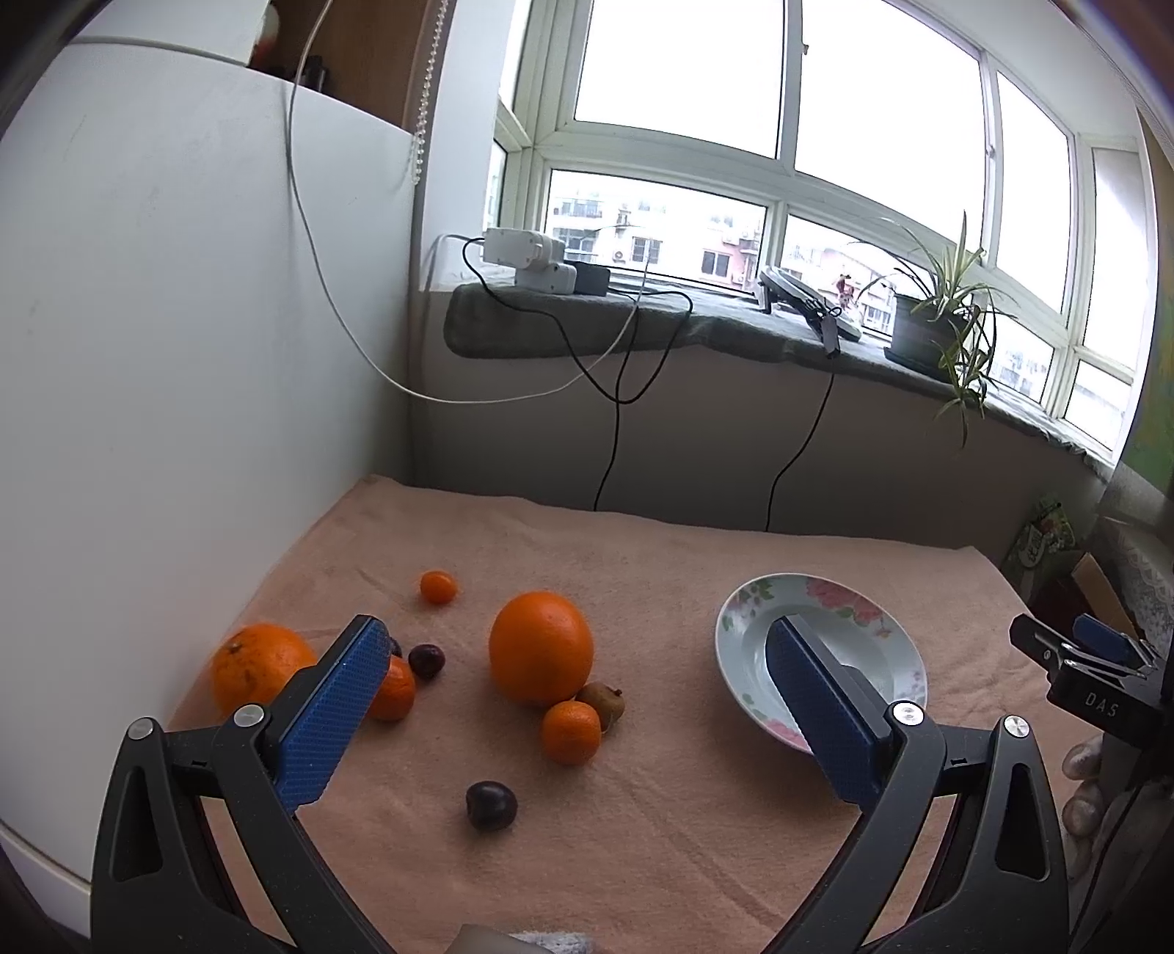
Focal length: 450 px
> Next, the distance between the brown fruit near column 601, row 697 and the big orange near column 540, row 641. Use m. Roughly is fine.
approx 0.05 m
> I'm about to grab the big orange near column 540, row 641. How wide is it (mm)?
Looks like 62 mm.
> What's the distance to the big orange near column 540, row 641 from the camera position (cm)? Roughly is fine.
24 cm from the camera.
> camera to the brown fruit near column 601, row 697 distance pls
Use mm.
Roughly 248 mm from the viewpoint.
